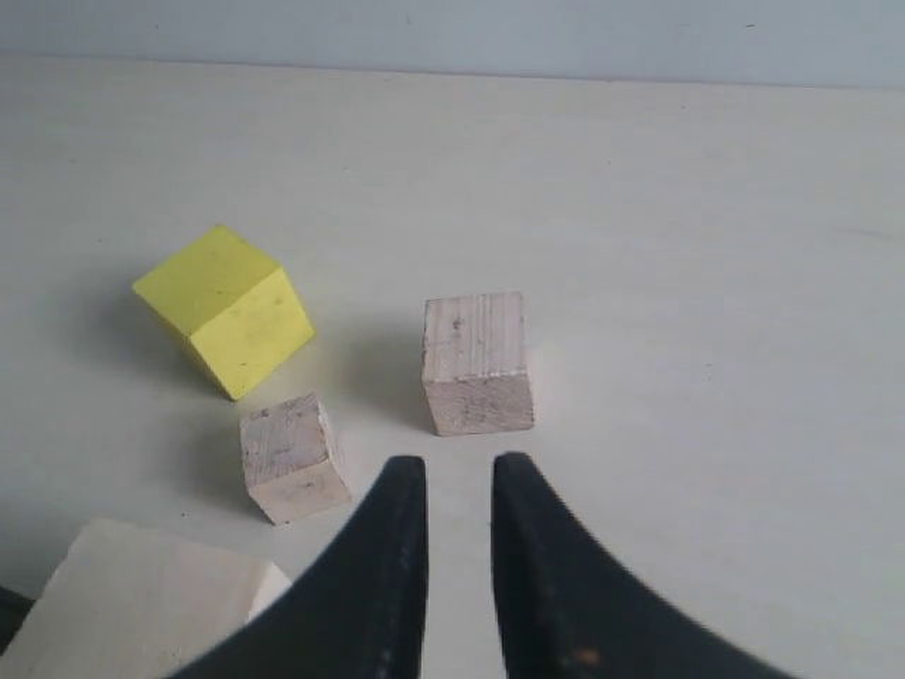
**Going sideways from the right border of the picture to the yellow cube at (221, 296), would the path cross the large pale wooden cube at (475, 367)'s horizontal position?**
yes

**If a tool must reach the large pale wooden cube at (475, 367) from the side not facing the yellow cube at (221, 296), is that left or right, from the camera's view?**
right

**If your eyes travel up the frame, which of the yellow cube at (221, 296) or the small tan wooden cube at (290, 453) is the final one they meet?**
the yellow cube

